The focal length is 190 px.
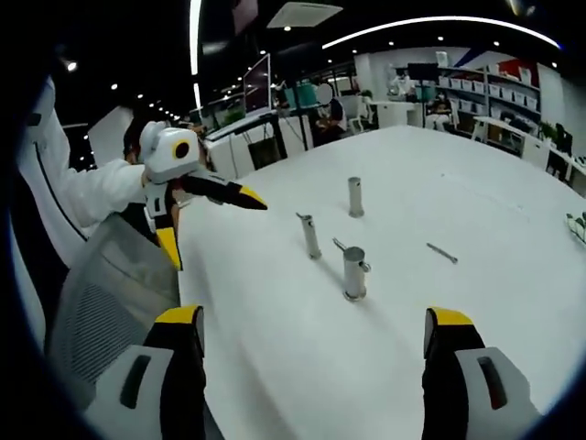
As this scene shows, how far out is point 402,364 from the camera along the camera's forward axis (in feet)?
0.41

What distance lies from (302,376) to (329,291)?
10.1cm

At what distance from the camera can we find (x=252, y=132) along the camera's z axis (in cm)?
184.2

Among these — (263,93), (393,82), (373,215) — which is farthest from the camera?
(393,82)

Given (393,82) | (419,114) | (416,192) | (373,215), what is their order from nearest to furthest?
(373,215)
(416,192)
(419,114)
(393,82)

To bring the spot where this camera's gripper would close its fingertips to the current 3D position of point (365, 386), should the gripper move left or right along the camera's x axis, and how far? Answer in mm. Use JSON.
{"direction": "right", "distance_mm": 48}

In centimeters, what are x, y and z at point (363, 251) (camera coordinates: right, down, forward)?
(5.1, 2.3, 16.3)

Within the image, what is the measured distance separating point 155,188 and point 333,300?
0.26 meters

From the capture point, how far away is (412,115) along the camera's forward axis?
9.430 ft

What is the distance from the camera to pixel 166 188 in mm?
201

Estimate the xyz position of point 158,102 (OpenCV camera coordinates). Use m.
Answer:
(-3.566, -3.009, 3.056)

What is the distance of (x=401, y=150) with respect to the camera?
21.49 inches

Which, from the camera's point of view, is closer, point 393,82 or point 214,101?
point 393,82

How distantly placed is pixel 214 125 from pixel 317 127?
3301 millimetres

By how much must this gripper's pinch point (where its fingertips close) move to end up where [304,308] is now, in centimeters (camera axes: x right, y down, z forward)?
(-0.4, 2.9, 7.5)

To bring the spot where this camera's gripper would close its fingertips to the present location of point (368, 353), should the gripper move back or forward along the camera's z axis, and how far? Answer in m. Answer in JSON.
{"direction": "forward", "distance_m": 0.019}

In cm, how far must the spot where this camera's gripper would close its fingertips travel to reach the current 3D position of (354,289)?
7.6

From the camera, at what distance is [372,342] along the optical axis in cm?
15.3

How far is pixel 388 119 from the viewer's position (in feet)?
8.98

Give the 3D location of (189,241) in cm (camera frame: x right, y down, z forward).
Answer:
(-24.1, 3.5, 36.1)

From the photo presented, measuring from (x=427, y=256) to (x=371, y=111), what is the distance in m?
3.53

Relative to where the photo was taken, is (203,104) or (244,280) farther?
(203,104)

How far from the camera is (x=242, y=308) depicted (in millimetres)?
214

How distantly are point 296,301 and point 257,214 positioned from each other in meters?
0.22

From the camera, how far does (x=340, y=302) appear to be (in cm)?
19.8

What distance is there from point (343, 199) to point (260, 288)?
22.6cm

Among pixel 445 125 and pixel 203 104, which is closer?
pixel 445 125
